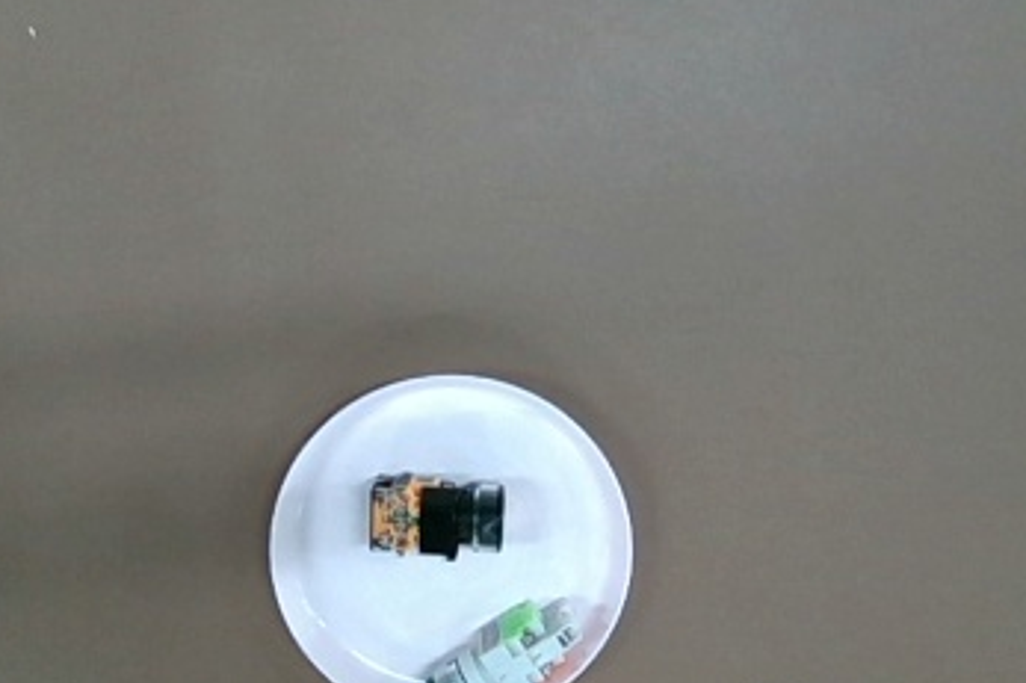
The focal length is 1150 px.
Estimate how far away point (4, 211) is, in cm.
57.4
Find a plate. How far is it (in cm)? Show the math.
Pixel: (376, 619)
Edge pixels: (325, 425), (576, 675)
Size in pixels = sqrt((576 - 325)^2 + (675 - 425)^2) = 354 px
Real size ≈ 18.1 cm
Distance from the camera = focal length * real size / size in pixels = 1150 * 18.1 / 354 = 58.8 cm
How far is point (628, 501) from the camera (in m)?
0.595
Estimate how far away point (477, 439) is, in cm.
58.9
